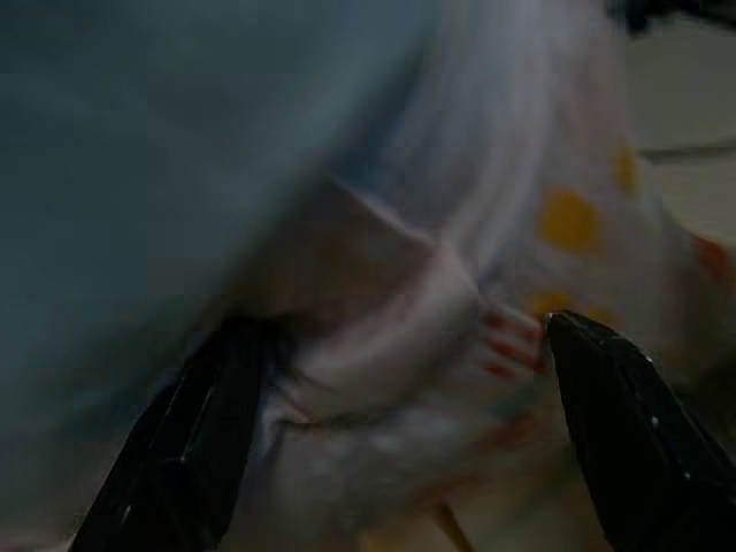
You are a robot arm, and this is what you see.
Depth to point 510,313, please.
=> 11.1 centimetres
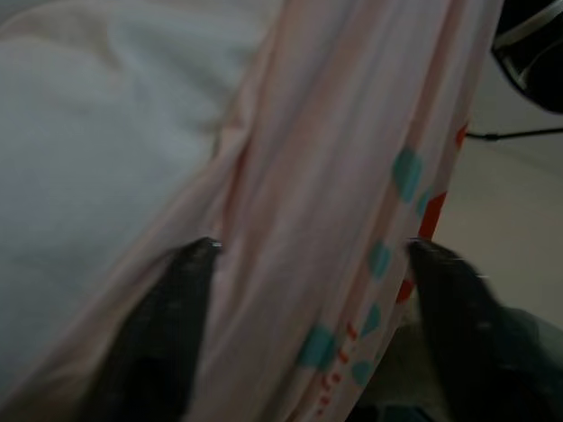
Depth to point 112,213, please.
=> 8.5 centimetres
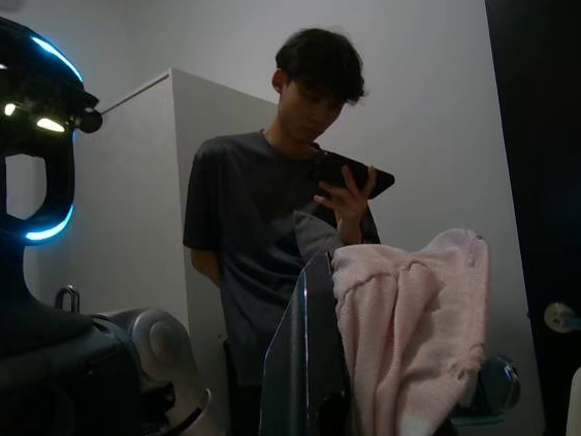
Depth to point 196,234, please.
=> 96.6 centimetres
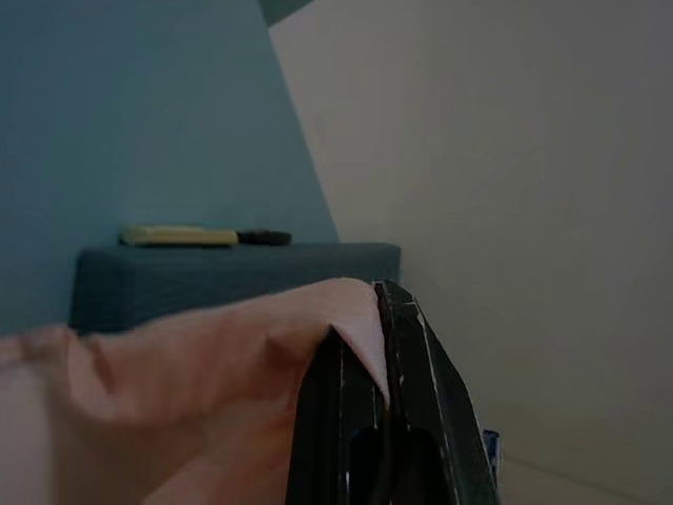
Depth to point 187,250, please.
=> 75.8 centimetres
